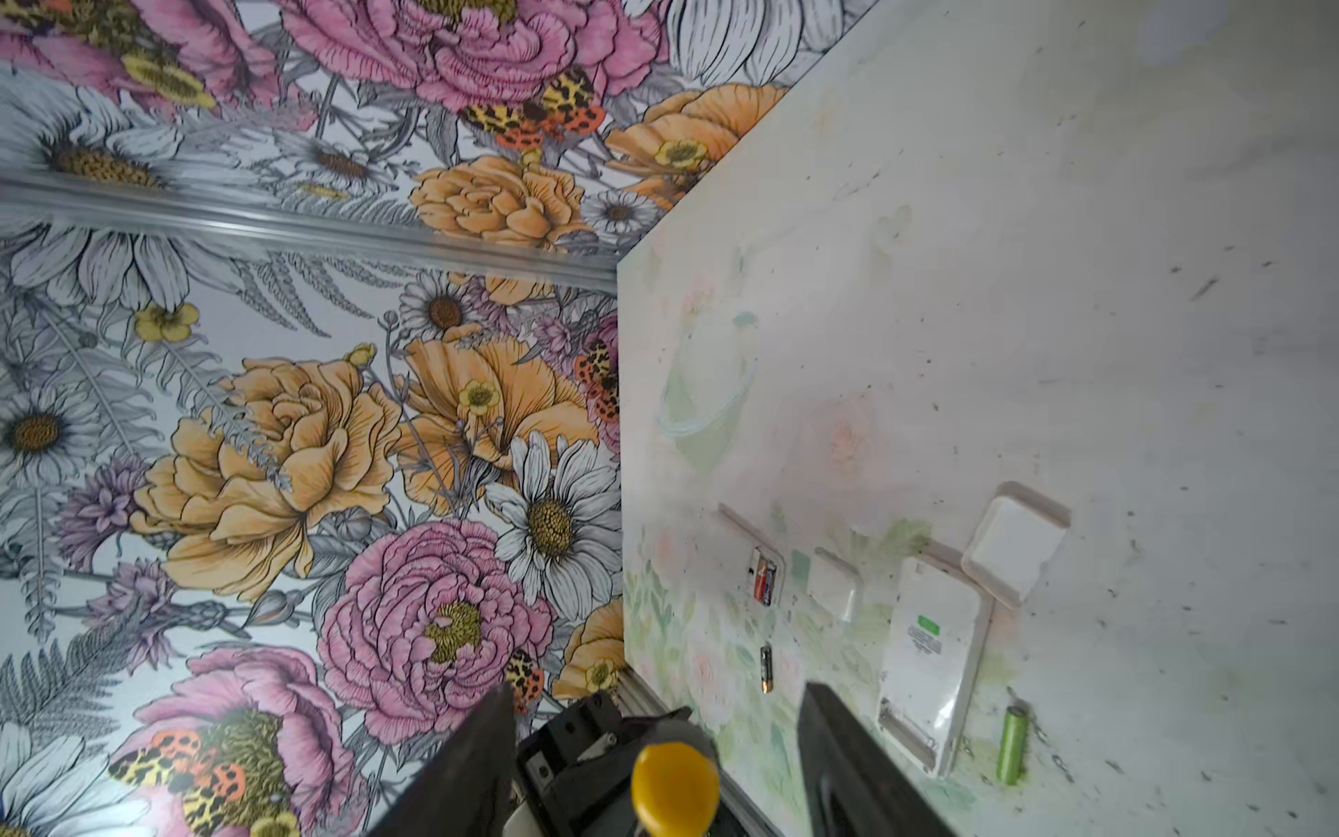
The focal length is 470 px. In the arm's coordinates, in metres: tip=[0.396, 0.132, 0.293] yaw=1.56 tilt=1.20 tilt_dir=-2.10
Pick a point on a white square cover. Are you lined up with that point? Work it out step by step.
White square cover: at (1015, 543)
Spot straight below the gripper: (1218, 565)
Offset right in the image ≈ -0.080 m
Offset up in the image ≈ -0.004 m
Image right, in the arm's axes = (cos(yaw), sin(yaw)) = (cos(1.56), sin(1.56)) = (0.011, 1.000)
Image up, in the arm's axes = (-sin(yaw), cos(yaw)) = (-1.000, 0.011)
Move = offset right · image right + offset up · image up = -0.080 · (0.011, 1.000) + (-0.004) · (-1.000, 0.011) = (0.003, -0.080) m
Target = tip + move = (0.396, 0.132) + (0.003, -0.080) = (0.399, 0.052) m
Length of the move = √(0.003² + (-0.080)²) = 0.080 m
Lined up (within 0.02 m)? 0.080 ≥ 0.02, so no
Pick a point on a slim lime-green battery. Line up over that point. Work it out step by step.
Slim lime-green battery: at (1012, 745)
Spot straight below the gripper: (1218, 565)
Offset right in the image ≈ -0.081 m
Offset up in the image ≈ -0.117 m
Image right, in the arm's axes = (cos(yaw), sin(yaw)) = (cos(1.56), sin(1.56)) = (0.011, 1.000)
Image up, in the arm's axes = (-sin(yaw), cos(yaw)) = (-1.000, 0.011)
Move = offset right · image right + offset up · image up = -0.081 · (0.011, 1.000) + (-0.117) · (-1.000, 0.011) = (0.116, -0.082) m
Target = tip + move = (0.396, 0.132) + (0.116, -0.082) = (0.512, 0.050) m
Length of the move = √(0.116² + (-0.082)²) = 0.142 m
Lined up before moving (within 0.02 m)? 0.142 ≥ 0.02, so no
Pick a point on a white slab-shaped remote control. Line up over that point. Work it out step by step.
White slab-shaped remote control: at (932, 653)
Spot straight below the gripper: (1218, 565)
Offset right in the image ≈ -0.124 m
Offset up in the image ≈ -0.079 m
Image right, in the arm's axes = (cos(yaw), sin(yaw)) = (cos(1.56), sin(1.56)) = (0.011, 1.000)
Image up, in the arm's axes = (-sin(yaw), cos(yaw)) = (-1.000, 0.011)
Move = offset right · image right + offset up · image up = -0.124 · (0.011, 1.000) + (-0.079) · (-1.000, 0.011) = (0.078, -0.125) m
Target = tip + move = (0.396, 0.132) + (0.078, -0.125) = (0.474, 0.007) m
Length of the move = √(0.078² + (-0.125)²) = 0.147 m
Lined up before moving (within 0.02 m)? 0.147 ≥ 0.02, so no
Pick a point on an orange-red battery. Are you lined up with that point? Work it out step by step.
Orange-red battery: at (766, 586)
Spot straight below the gripper: (1218, 565)
Offset right in the image ≈ -0.313 m
Offset up in the image ≈ -0.085 m
Image right, in the arm's axes = (cos(yaw), sin(yaw)) = (cos(1.56), sin(1.56)) = (0.011, 1.000)
Image up, in the arm's axes = (-sin(yaw), cos(yaw)) = (-1.000, 0.011)
Move = offset right · image right + offset up · image up = -0.313 · (0.011, 1.000) + (-0.085) · (-1.000, 0.011) = (0.082, -0.314) m
Target = tip + move = (0.396, 0.132) + (0.082, -0.314) = (0.478, -0.182) m
Length of the move = √(0.082² + (-0.314)²) = 0.325 m
Lined up (within 0.02 m)? 0.325 ≥ 0.02, so no
